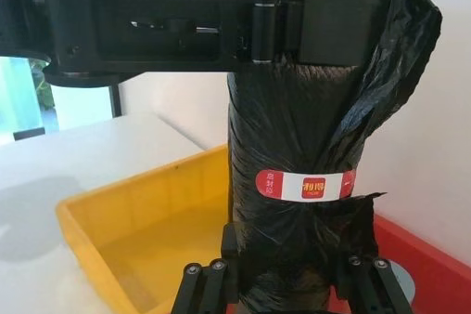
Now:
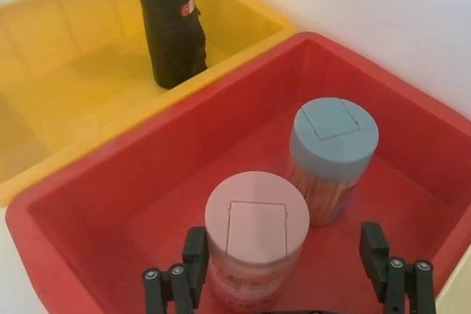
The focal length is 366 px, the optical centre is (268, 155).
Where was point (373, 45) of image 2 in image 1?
[400, 215]
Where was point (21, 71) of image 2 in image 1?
[130, 224]
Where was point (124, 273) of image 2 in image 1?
out of view
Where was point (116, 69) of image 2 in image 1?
[198, 224]
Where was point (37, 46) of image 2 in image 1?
[146, 206]
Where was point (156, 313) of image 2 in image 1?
on the gripper
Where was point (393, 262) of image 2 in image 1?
on the gripper
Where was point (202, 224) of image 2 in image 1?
out of view
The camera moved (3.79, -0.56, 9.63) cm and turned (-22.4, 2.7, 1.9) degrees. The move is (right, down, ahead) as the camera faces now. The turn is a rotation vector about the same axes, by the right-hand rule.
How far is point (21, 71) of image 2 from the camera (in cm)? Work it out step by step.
Same point in image 1: (130, 224)
Lens distortion: small
Without the rotation = (130, 224) rotated by (22.4, -2.7, -1.9) degrees = (110, 84)
Disparity in x = 110 - 21 = 89 px
Pixels from centre = 110 - 268 = -158 px
Depth = (focal length · move right - pixels from centre · move ahead) / disparity = (366 · 3.79 - (-158) · 9.63) / 89 = (1387.14 - (-1521.54)) / 89 = 2908.68 / 89 = 32.7 cm
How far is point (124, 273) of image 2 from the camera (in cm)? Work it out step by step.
Same point in image 1: out of view, so can't triangulate
Estimated depth ≈ 23.7 cm
